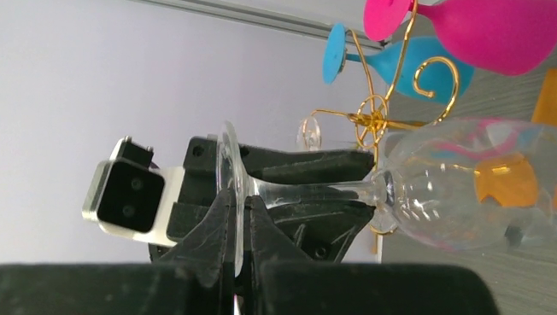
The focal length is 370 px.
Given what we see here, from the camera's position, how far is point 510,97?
609 millimetres

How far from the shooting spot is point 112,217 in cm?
22.0

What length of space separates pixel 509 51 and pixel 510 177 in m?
0.252

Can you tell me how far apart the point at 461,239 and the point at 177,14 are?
0.808 m

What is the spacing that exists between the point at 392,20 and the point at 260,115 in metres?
0.557

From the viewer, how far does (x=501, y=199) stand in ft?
0.548

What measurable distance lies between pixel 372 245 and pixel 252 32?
593 millimetres

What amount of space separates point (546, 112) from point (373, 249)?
0.499m

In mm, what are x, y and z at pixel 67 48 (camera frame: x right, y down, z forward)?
(-442, -229, 734)

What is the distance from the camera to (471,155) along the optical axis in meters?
0.170

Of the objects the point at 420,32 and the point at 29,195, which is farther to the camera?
the point at 420,32

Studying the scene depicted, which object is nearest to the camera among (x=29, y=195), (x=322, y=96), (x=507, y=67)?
(x=507, y=67)

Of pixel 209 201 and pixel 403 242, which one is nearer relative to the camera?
pixel 209 201

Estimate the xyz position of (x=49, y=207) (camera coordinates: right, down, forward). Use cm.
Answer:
(-46.0, 10.1, 70.3)

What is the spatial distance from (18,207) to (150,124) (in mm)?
307

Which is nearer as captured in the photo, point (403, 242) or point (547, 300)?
point (547, 300)

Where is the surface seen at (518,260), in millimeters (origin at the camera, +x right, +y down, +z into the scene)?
(353, 153, 571)

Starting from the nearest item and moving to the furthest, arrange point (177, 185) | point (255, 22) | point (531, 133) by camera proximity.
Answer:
point (531, 133), point (177, 185), point (255, 22)

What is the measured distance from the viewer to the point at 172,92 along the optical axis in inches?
31.77

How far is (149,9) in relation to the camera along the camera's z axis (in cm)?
80.1

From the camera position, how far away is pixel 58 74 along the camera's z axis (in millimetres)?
724

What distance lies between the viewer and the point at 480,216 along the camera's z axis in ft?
0.546

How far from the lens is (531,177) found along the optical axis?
6.82 inches
